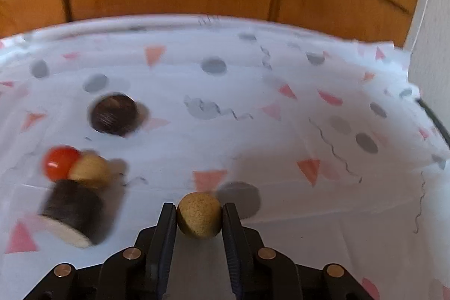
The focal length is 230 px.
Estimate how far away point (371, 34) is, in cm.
35.7
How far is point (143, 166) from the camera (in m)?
0.165
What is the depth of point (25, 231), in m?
0.115
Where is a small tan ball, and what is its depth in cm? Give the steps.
Pixel: (200, 210)
Opposite edges: (199, 192), (199, 238)
Span in the image = 238 - 192 = 46 px
True span ≈ 2.4 cm
Distance from the camera = focal length · true span / span in the image = 230 · 2.4 / 46 = 12.0 cm
